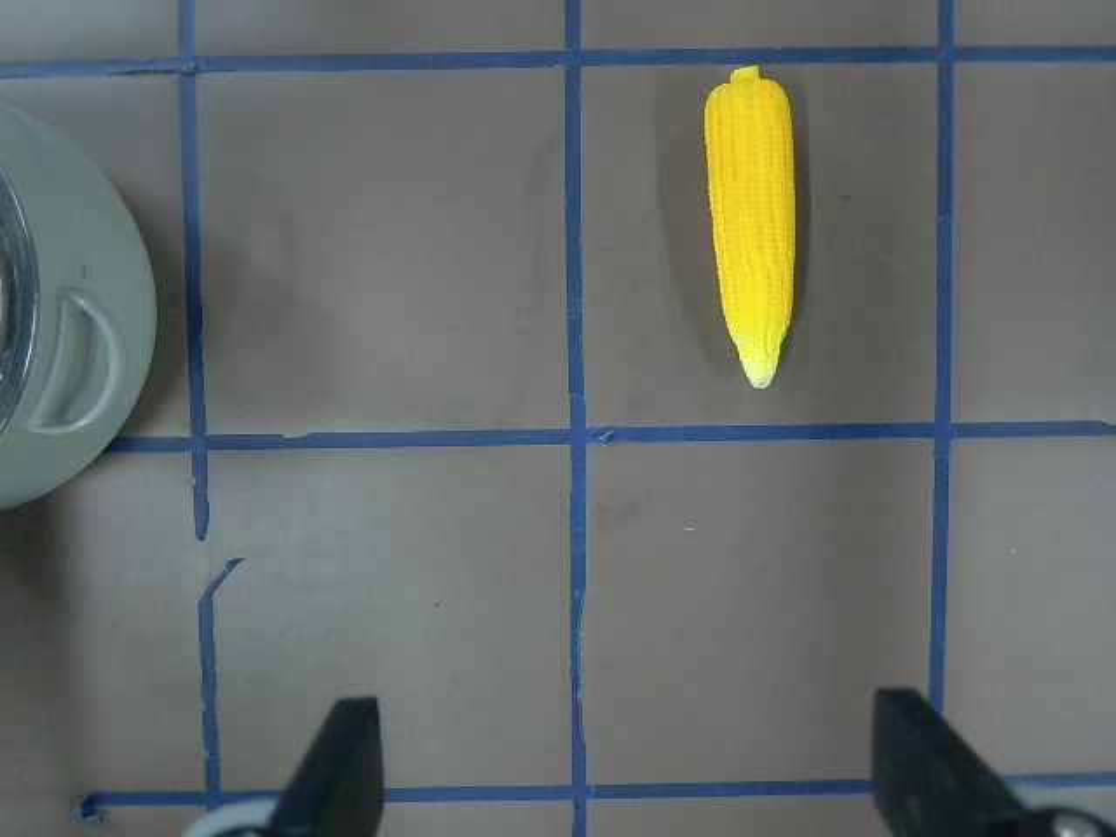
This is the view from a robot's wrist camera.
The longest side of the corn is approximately 19.1 cm.
